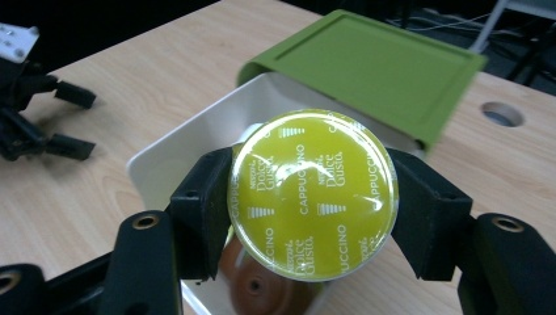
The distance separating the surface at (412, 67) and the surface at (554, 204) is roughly 21.4 cm.
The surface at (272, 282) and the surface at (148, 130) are 27.0 cm apart.
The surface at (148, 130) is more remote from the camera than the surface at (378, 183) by 26.7 cm.
